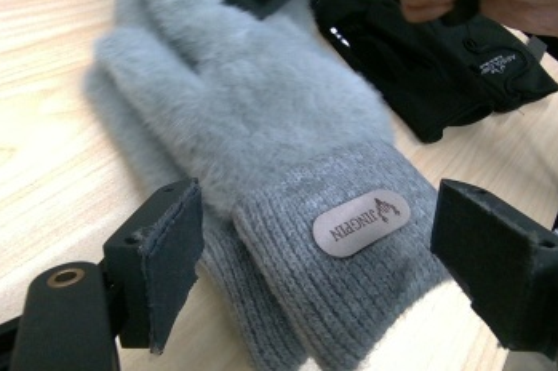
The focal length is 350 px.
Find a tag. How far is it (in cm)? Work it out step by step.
Position in the image: (366, 218)
Edge pixels: (350, 200), (372, 242)
Apparent size = √((372 - 350)² + (242 - 200)²) = 47 px
Actual size ≈ 1.7 cm
Depth = focal length × actual size / apparent size = 350 × 1.7 / 47 = 12.7 cm
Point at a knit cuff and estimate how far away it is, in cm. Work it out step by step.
Position in the image: (346, 295)
Edge pixels: (309, 164), (398, 316)
Apparent size = √((398 - 309)² + (316 - 164)²) = 176 px
Actual size ≈ 6.4 cm
Depth = focal length × actual size / apparent size = 350 × 6.4 / 176 = 12.7 cm
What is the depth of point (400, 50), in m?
0.27
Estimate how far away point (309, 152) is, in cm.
14.3
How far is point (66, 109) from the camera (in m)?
0.17
